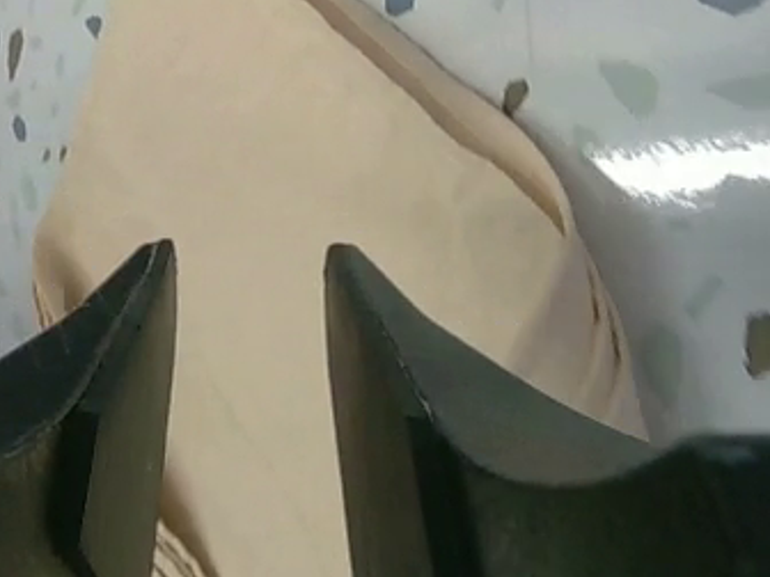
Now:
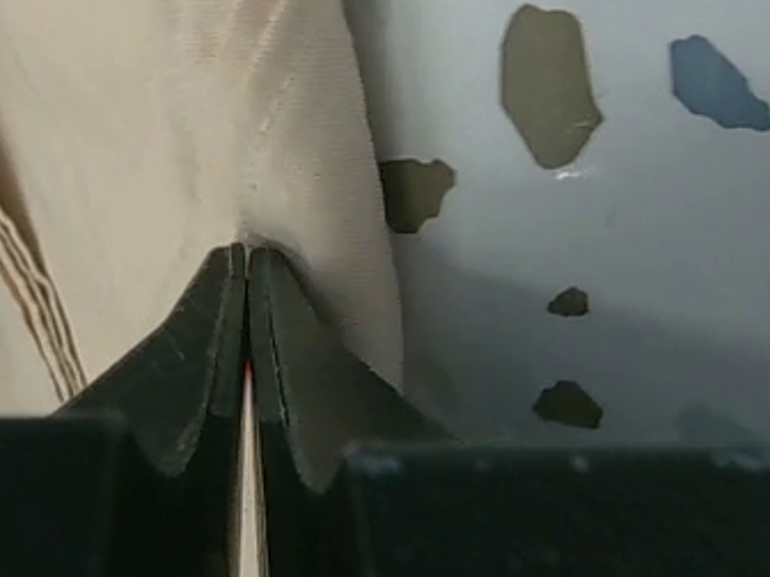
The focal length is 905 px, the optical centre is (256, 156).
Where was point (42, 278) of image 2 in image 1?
out of view
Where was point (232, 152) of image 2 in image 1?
hidden
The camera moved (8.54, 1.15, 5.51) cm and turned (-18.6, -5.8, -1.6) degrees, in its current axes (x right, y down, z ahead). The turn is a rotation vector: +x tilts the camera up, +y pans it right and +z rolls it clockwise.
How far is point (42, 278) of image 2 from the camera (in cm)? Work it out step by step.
Match in image 1: out of view, so can't triangulate
Depth ≈ 27.2 cm
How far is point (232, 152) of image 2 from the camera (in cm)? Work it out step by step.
Match in image 1: hidden, so can't triangulate
Depth ≈ 14.1 cm
